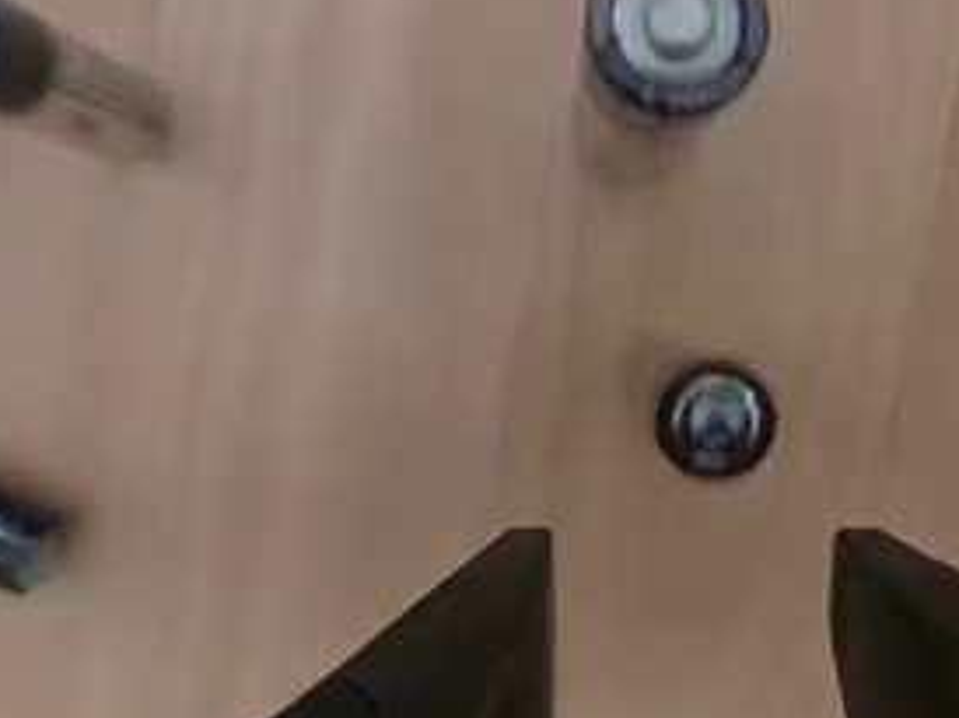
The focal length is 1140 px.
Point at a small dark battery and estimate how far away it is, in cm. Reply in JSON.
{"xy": [680, 5], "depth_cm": 8.6}
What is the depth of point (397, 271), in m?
0.14
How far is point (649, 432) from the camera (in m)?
0.14
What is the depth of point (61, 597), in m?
0.14
